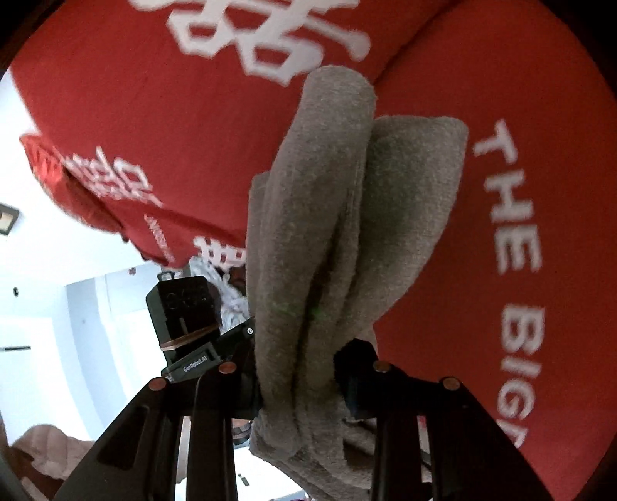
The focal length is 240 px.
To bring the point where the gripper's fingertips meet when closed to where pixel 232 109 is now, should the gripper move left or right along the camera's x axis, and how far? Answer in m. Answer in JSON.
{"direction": "left", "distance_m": 0.082}

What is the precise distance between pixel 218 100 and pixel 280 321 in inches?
9.98

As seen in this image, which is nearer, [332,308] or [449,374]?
[332,308]

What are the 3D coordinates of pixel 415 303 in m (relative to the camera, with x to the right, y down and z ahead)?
(0.113, 0.041, 0.219)

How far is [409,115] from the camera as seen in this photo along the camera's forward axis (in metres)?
0.182

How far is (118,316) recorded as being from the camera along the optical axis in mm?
1608

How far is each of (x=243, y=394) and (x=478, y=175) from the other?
0.200 metres

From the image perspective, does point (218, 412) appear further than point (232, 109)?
No

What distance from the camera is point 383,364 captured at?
0.084 metres

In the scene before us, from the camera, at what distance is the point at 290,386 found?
3.31 inches

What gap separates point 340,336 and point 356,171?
6.1 cm

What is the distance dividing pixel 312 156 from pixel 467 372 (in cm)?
21.1

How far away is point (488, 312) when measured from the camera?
0.141m

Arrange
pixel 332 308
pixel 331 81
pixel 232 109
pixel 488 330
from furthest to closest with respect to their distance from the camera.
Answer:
pixel 232 109 > pixel 488 330 > pixel 332 308 > pixel 331 81

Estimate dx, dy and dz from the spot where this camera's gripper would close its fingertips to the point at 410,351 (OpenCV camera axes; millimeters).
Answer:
(115, 60, 98)

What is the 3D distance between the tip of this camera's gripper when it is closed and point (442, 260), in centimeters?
13.7

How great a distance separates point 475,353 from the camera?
0.151m

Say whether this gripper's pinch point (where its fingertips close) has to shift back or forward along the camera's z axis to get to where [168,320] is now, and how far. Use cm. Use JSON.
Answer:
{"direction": "forward", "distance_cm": 8.1}

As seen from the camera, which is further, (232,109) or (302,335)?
(232,109)

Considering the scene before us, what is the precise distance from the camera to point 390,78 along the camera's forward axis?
187 mm

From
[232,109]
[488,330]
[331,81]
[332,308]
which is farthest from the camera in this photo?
[232,109]

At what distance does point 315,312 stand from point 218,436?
0.170ft

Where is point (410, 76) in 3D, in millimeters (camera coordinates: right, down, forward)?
(106, -184, 164)

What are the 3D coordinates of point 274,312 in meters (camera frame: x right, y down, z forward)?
(-0.009, 0.016, 0.077)

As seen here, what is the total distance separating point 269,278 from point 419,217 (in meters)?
0.056

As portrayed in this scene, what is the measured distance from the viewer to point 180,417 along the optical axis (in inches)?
2.63

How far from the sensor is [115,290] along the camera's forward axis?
1644 millimetres
